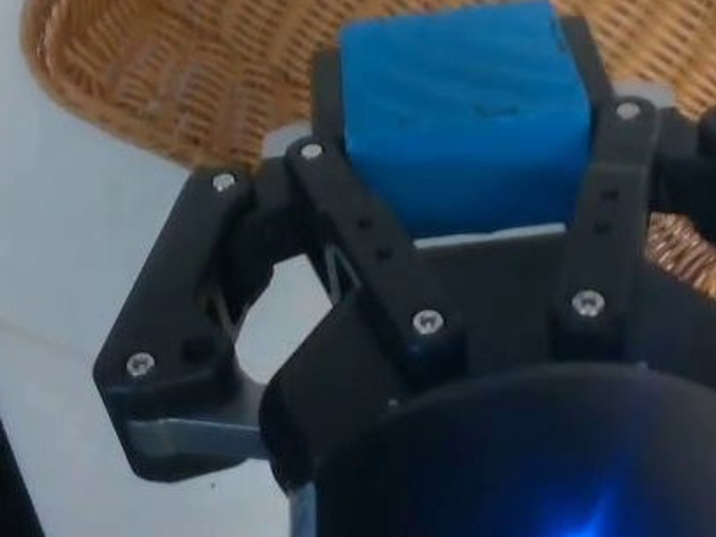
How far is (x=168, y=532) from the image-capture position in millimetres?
715

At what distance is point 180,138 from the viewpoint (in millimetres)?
419

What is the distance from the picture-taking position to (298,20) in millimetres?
437

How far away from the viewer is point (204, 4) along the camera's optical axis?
0.435 meters

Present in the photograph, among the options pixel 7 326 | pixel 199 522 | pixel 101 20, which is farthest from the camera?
pixel 199 522

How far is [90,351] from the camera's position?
603mm

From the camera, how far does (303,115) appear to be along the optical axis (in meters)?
0.452

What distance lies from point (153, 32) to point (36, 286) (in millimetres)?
195

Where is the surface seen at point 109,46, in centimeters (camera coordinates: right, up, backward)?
(-9.8, 8.7, -41.7)

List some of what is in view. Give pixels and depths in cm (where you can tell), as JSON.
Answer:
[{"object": "blue cube", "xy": [465, 115]}, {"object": "wicker basket", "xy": [220, 2], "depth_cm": 43.4}]

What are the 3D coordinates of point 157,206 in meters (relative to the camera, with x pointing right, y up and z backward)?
(-0.100, 0.031, -0.528)

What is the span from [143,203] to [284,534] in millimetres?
280

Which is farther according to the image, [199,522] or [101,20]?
[199,522]

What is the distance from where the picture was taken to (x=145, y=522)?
0.709 metres

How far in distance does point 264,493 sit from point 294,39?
0.336 m

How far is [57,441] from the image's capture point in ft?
2.165

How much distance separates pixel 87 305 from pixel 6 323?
0.169ft

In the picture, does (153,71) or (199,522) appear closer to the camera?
(153,71)
